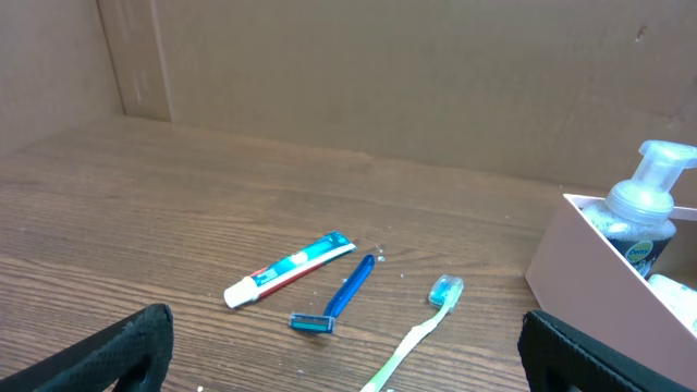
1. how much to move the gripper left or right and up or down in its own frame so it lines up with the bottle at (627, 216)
right 8.7 in, down 2.5 in
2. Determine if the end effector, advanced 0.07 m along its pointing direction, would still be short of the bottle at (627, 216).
yes
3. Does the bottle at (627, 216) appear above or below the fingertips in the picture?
above
